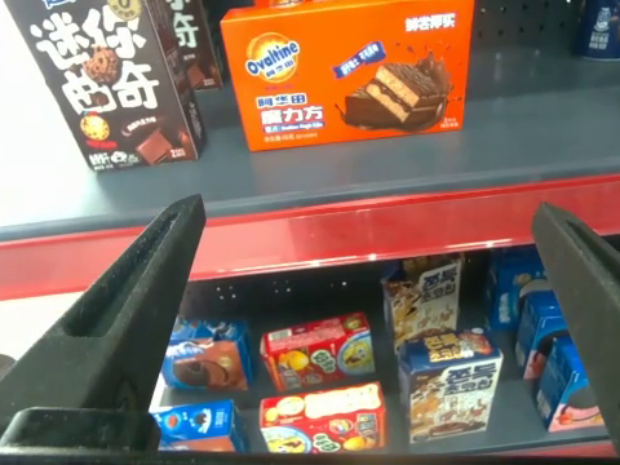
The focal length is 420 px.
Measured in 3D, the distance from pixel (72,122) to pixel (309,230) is 20 cm.
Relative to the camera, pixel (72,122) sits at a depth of 34 cm.
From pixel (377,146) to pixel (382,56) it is 7 cm.
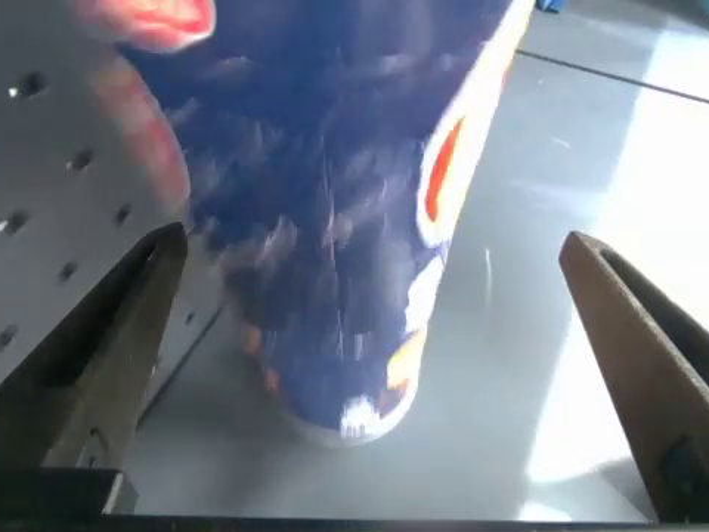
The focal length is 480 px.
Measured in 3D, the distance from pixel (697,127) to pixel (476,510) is 29 cm.
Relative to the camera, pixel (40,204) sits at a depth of 13 cm.
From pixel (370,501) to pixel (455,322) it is 9 cm.
